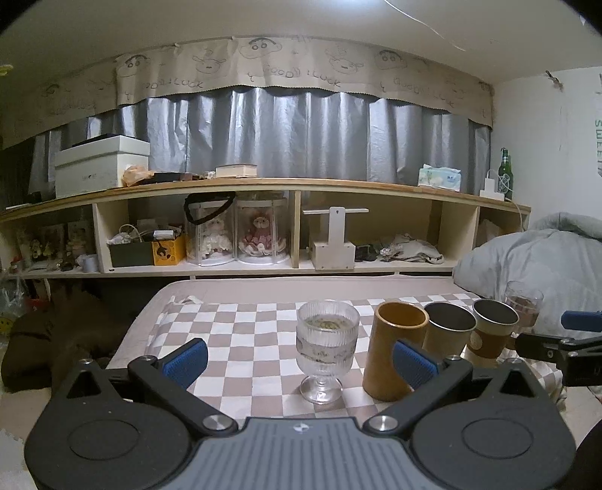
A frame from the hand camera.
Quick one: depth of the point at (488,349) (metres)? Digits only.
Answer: 0.348
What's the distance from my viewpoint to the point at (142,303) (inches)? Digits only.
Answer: 36.1
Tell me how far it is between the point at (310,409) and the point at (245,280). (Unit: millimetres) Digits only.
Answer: 570
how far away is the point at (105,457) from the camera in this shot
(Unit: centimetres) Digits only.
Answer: 3.8
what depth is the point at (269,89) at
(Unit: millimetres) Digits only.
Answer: 977
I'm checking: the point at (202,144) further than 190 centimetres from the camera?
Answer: no
